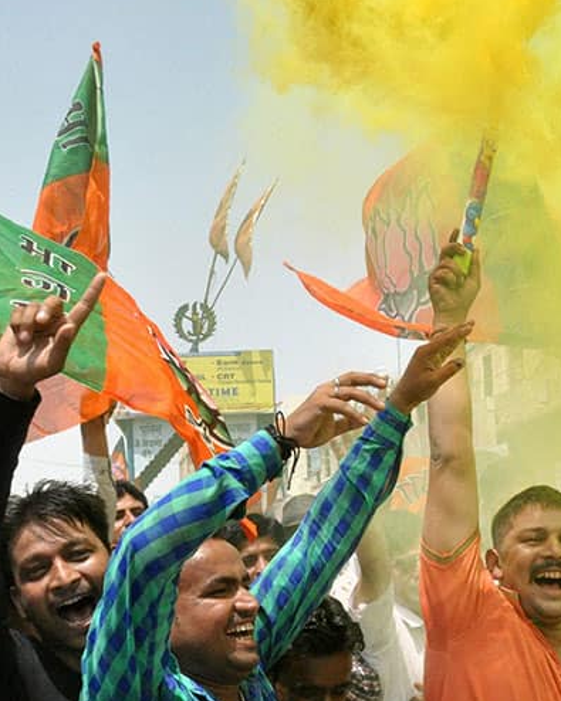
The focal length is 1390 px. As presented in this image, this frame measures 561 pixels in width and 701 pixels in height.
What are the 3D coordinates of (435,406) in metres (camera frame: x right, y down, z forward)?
(0.33, 0.12, 2.95)

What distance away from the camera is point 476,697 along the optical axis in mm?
2703

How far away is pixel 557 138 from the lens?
3.84 m

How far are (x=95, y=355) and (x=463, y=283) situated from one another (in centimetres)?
152

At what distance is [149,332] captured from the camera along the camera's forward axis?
4517 mm

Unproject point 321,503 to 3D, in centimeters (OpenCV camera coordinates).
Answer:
(7, 26, 234)

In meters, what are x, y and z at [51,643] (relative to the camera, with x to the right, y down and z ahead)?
(-0.36, 0.46, 2.18)

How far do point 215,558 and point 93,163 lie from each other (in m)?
2.96

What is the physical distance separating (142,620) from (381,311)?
2.75 metres

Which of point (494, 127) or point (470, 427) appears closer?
point (470, 427)

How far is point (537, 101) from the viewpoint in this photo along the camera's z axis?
3.75 m

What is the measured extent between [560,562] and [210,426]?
177 centimetres

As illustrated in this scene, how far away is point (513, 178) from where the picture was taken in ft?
13.0

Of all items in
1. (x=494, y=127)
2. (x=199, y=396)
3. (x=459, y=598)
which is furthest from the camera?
(x=199, y=396)

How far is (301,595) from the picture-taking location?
2.31 m

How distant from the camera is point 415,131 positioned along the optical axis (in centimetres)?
399

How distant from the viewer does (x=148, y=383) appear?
4.33m

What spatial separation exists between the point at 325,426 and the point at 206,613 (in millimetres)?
346

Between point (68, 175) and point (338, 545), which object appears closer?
point (338, 545)

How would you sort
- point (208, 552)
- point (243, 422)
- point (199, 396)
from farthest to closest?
point (243, 422) > point (199, 396) > point (208, 552)

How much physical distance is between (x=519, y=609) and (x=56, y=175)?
8.43 feet

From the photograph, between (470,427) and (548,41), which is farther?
(548,41)

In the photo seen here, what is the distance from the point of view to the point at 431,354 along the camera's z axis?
241 cm
